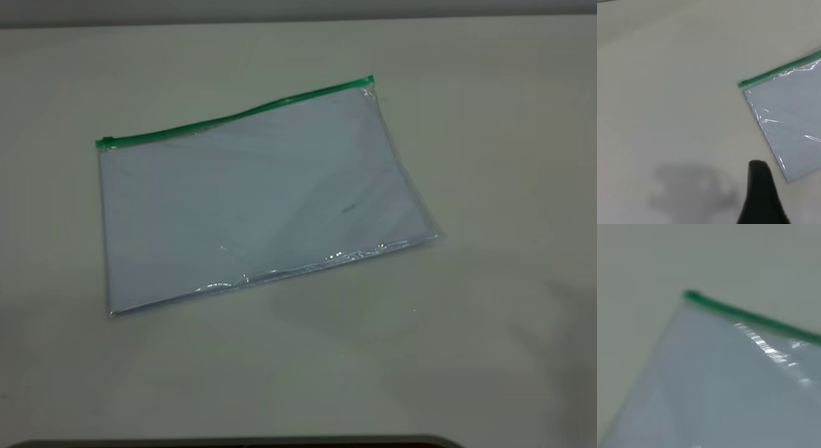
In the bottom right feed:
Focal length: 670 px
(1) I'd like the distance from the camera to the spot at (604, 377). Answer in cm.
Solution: Roughly 76.5cm.
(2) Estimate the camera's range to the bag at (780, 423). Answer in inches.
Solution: Roughly 27.5in.
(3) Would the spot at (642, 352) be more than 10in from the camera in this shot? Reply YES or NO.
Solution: YES.
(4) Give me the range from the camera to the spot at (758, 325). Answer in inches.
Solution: Roughly 30.0in.
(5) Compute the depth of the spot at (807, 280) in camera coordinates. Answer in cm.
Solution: Roughly 78.3cm.
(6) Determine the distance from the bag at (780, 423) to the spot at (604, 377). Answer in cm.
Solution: Roughly 20.9cm.
